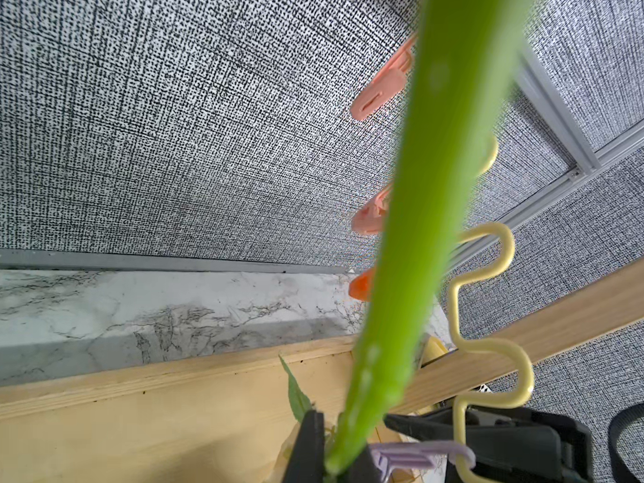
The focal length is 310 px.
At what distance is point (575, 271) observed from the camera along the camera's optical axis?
28.75 inches

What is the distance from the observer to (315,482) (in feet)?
0.216

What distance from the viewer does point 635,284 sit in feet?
0.967

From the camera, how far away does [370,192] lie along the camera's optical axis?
1.872ft

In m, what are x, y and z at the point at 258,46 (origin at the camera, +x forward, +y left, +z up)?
(0.313, 0.062, 0.181)

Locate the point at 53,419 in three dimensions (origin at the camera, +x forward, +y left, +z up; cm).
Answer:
(29.9, 26.1, -16.2)

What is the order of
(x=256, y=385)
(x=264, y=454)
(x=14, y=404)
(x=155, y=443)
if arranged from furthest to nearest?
(x=256, y=385) → (x=264, y=454) → (x=155, y=443) → (x=14, y=404)

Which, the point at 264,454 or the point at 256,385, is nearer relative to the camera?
the point at 264,454

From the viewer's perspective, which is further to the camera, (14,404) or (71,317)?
(71,317)

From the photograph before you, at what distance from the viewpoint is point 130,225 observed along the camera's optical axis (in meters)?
0.428

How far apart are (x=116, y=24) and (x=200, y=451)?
0.410 metres

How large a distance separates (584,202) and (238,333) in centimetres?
82.3

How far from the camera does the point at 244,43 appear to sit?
0.306 m

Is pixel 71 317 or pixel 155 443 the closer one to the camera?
pixel 155 443

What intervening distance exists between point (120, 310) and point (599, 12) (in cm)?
70.7

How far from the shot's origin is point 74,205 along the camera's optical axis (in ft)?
1.228

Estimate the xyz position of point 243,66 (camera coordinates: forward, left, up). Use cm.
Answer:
(32.3, 8.0, 16.8)

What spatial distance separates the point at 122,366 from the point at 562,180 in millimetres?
939

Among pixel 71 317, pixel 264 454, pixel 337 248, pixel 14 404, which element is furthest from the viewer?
pixel 337 248

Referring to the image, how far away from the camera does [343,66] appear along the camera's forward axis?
1.181ft

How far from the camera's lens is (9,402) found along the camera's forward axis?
0.262 metres

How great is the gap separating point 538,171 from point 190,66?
71.7 centimetres

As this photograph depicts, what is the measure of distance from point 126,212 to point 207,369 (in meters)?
0.219
